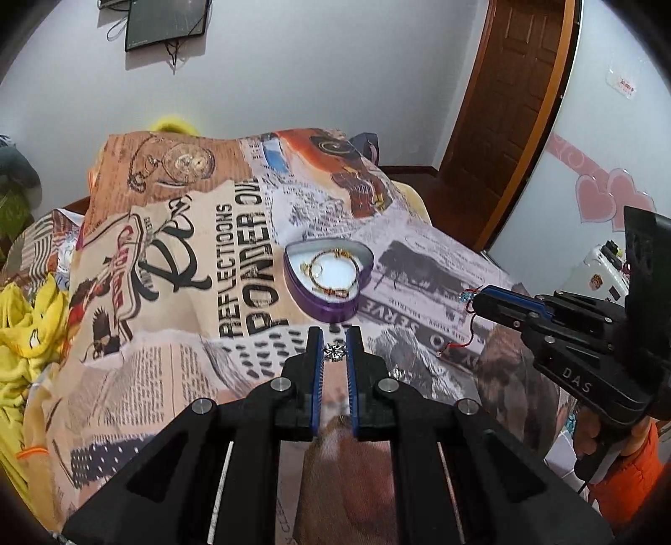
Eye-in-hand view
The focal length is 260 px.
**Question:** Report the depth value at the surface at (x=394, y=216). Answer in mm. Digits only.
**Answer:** 431

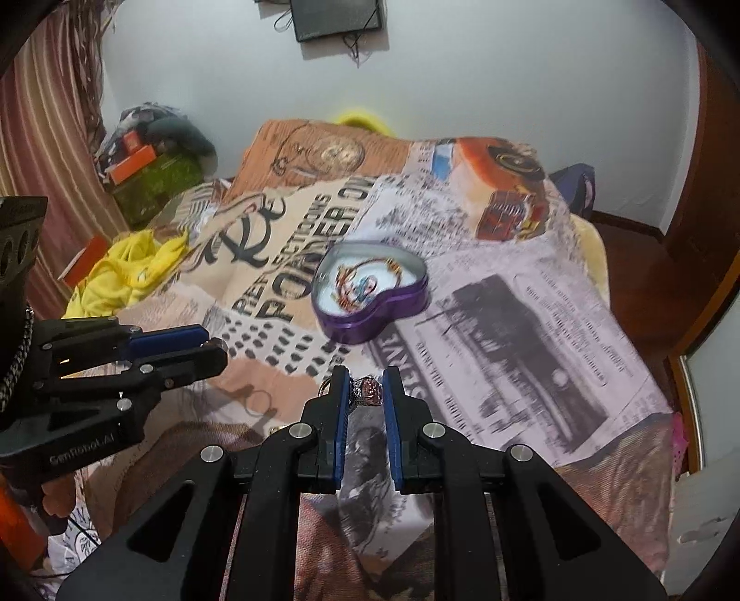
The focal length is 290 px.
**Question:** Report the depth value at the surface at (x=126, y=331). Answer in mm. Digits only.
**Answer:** 124

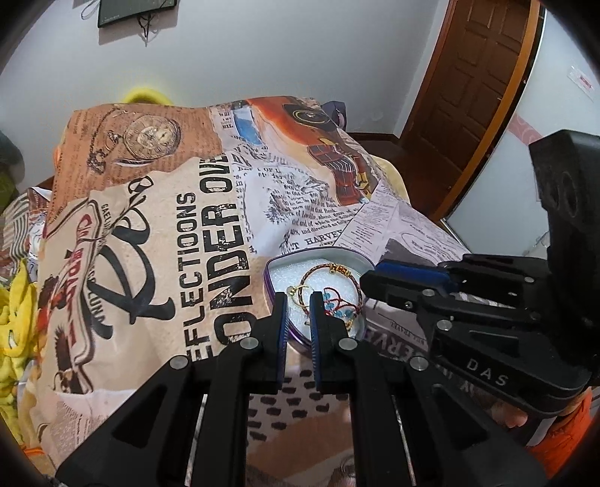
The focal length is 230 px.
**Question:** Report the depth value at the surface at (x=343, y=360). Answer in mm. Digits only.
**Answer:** 73

